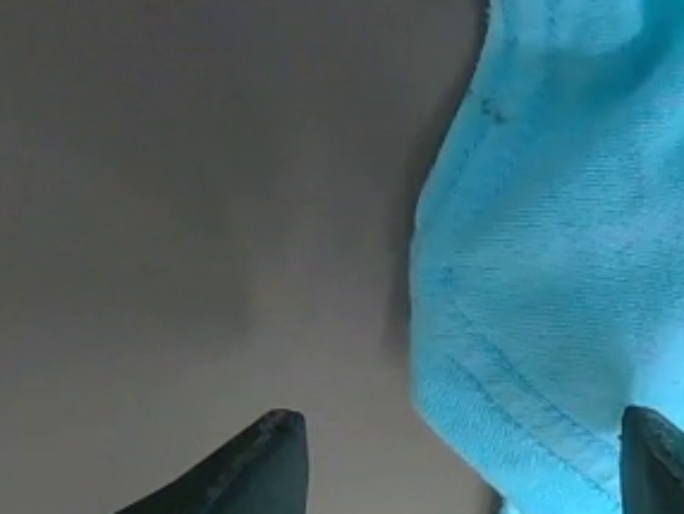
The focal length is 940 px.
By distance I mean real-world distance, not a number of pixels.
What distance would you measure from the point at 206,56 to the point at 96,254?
0.123 feet

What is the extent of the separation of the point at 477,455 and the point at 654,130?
64 millimetres

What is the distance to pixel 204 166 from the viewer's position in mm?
153

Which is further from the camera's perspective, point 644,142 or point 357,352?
point 357,352

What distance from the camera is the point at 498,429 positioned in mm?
158

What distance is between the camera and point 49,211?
15.4cm

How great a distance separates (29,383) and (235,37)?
70mm

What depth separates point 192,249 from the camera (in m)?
0.159

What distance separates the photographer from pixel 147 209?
0.155 meters

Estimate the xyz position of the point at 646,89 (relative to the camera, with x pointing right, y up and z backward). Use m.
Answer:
(0.044, 0.024, -0.132)

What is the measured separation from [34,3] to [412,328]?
75mm

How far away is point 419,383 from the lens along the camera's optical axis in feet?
0.527

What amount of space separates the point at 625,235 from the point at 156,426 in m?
0.091

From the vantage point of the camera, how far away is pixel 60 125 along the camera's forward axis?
0.148 m

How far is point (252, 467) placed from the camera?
0.379ft

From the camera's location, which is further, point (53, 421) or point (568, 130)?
point (53, 421)

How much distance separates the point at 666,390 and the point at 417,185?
54 millimetres

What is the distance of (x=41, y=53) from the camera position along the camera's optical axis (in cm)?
14.3

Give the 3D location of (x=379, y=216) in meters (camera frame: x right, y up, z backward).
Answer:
(0.007, 0.007, -0.160)

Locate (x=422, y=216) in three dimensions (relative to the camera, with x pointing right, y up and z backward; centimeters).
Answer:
(1.3, 0.7, -15.3)

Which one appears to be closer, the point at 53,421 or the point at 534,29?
the point at 534,29
